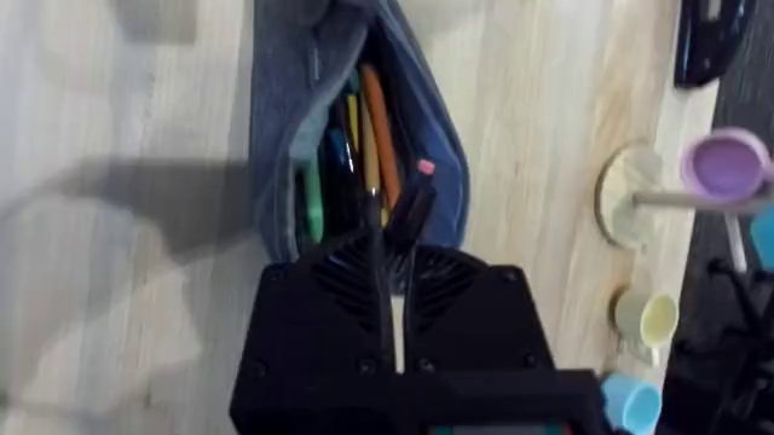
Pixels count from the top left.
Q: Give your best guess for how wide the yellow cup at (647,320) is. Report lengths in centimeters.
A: around 6.3 cm
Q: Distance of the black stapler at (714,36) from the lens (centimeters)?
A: around 43.3 cm
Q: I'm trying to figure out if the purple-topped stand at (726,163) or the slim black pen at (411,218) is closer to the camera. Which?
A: the slim black pen
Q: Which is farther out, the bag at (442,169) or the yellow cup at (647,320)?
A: the yellow cup
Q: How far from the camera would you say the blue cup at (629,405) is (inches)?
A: around 17.4 in
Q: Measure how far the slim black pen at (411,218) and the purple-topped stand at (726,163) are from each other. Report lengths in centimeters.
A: around 31.4 cm
